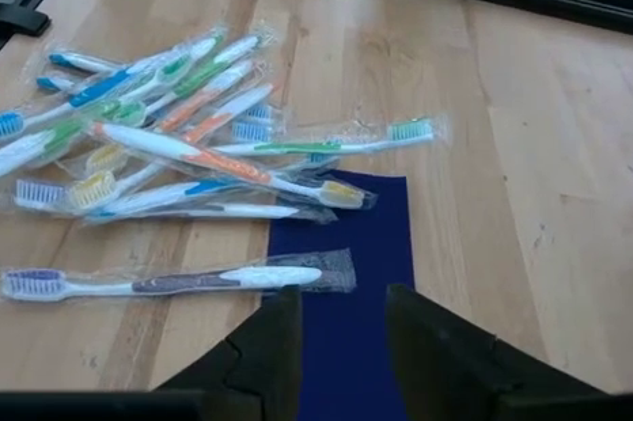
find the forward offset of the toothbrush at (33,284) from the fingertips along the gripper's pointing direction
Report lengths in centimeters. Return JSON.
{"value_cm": 11.1}

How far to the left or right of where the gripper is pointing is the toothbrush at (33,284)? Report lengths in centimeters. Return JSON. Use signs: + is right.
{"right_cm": -15.2}

